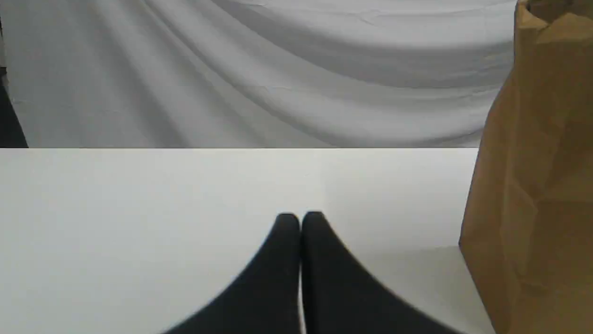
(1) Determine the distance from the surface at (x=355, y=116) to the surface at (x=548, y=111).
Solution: roughly 108.3 cm
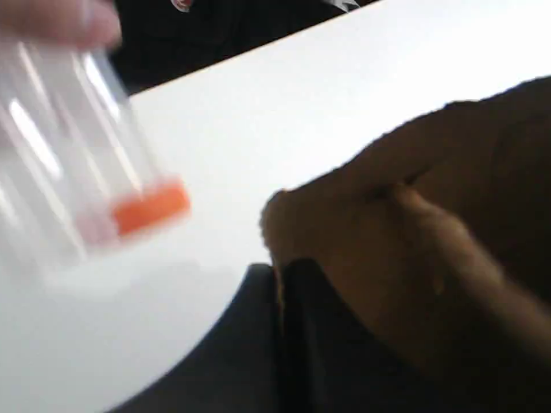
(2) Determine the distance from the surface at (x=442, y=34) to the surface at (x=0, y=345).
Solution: roughly 45.5 cm
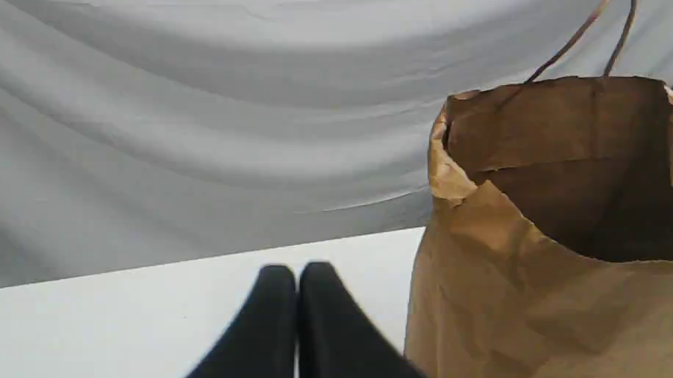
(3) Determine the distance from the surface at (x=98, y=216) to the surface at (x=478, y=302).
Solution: roughly 122.5 cm
